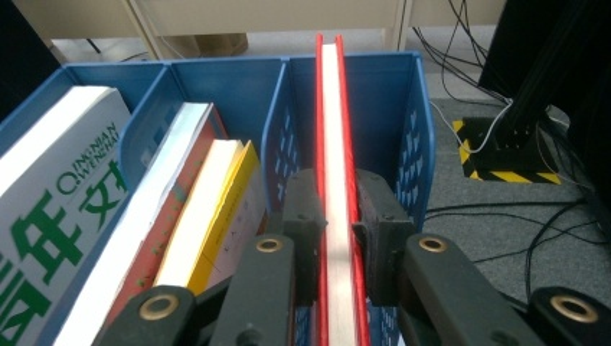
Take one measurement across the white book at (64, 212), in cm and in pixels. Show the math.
Physical size ≈ 14.7 cm
Edge pixels: (64, 94), (64, 307)
Apparent size = 307 - 94 = 213 px
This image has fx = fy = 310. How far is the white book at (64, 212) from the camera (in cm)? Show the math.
Distance = focal length × physical size / apparent size = 310 × 14.7 / 213 = 21.4 cm
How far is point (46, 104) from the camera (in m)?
0.212
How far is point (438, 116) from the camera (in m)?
1.433
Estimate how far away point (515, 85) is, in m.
1.216
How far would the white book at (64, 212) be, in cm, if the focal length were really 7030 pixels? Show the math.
Distance = focal length × physical size / apparent size = 7030 × 14.7 / 213 = 485.2 cm
